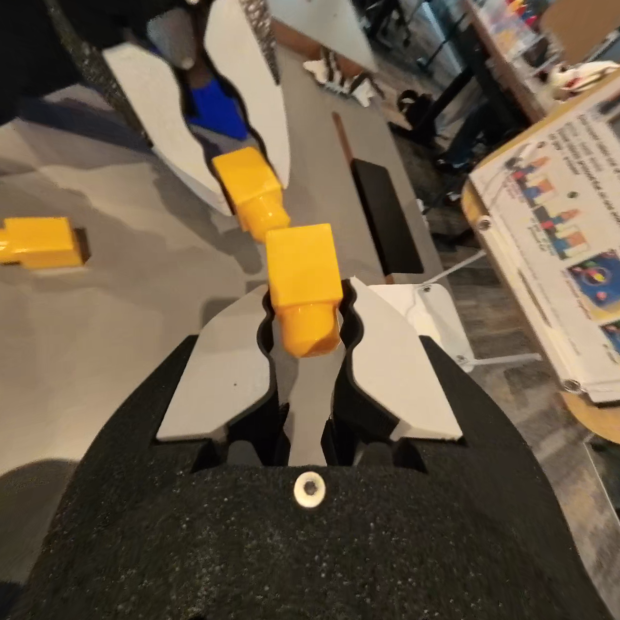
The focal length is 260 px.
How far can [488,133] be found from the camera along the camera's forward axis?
1766 millimetres

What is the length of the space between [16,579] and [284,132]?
1.107 ft

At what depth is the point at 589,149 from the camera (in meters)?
0.255

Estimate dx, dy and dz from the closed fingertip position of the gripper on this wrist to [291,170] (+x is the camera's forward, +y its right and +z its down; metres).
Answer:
(0.284, -0.030, -0.218)

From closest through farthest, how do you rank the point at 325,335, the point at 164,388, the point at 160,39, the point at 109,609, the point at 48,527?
1. the point at 109,609
2. the point at 164,388
3. the point at 325,335
4. the point at 160,39
5. the point at 48,527

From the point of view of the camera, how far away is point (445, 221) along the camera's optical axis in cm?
202.0

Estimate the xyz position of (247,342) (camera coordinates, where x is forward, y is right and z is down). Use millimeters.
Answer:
(88, -21, 11)

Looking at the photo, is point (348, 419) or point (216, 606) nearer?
point (216, 606)

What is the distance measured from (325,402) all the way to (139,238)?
27.9 centimetres

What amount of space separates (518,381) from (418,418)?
223.1 cm

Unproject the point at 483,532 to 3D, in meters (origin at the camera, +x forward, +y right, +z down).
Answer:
(0.043, 0.029, 0.037)

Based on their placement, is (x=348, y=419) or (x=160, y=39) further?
(x=160, y=39)

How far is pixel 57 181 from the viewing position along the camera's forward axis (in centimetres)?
26.0

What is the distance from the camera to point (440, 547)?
0.041 metres

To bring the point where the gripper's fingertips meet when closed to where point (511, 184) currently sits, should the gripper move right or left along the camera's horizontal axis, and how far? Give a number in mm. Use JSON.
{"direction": "right", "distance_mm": 228}

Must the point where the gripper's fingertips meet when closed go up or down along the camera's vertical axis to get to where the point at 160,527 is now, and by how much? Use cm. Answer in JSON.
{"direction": "down", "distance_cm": 4.8}

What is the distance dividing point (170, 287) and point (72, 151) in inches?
6.99

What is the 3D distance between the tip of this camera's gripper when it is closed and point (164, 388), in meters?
0.087

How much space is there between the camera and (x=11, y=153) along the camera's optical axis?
0.250 meters

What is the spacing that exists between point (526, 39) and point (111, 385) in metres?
2.484

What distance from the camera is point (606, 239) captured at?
0.829 feet

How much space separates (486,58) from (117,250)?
2232 mm

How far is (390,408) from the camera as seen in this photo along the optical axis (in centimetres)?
6.7

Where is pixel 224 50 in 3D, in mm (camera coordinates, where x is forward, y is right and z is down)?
(136, -45, -135)

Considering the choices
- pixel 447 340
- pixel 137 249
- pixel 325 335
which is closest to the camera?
pixel 325 335

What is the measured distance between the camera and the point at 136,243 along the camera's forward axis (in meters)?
0.276

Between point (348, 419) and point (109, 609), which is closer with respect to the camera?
point (109, 609)
